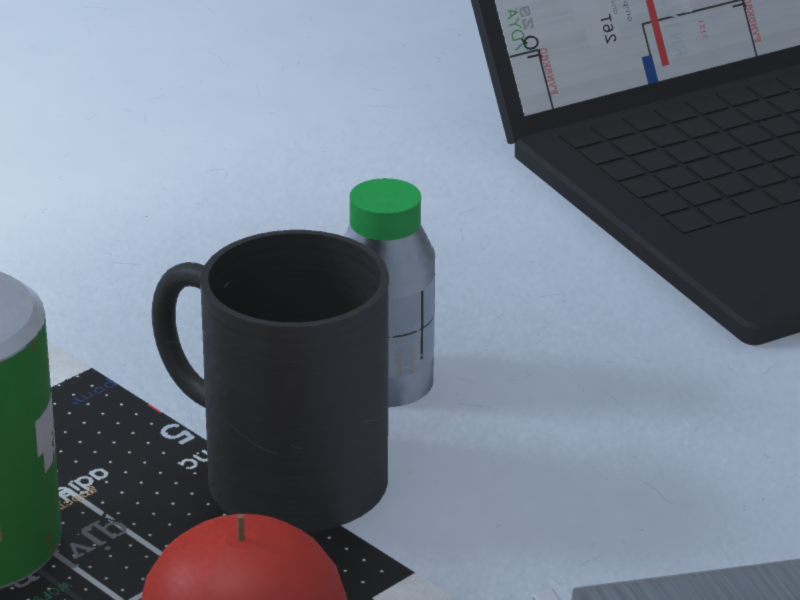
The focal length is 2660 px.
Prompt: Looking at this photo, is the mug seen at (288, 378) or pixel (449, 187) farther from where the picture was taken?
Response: pixel (449, 187)

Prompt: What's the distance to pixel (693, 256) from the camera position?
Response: around 123 cm

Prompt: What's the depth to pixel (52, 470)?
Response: around 103 cm

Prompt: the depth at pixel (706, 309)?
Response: around 120 cm

